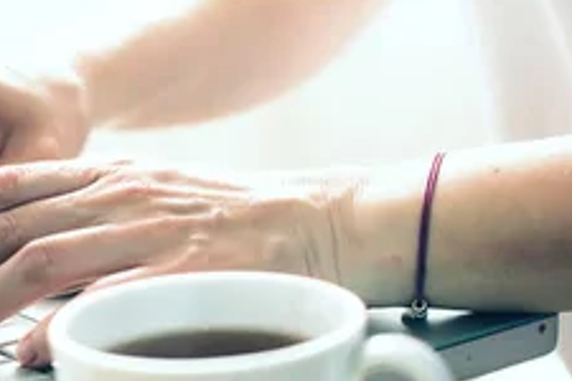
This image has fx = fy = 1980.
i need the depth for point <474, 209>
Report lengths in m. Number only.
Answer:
0.691
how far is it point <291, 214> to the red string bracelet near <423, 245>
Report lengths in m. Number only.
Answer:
0.053
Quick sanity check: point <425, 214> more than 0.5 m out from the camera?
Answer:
yes
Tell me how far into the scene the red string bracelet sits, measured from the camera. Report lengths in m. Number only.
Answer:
0.691
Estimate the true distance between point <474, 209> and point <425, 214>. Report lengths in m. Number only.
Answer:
0.017
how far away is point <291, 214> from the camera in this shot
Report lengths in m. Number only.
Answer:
0.719
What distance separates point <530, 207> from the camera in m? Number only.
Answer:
0.687
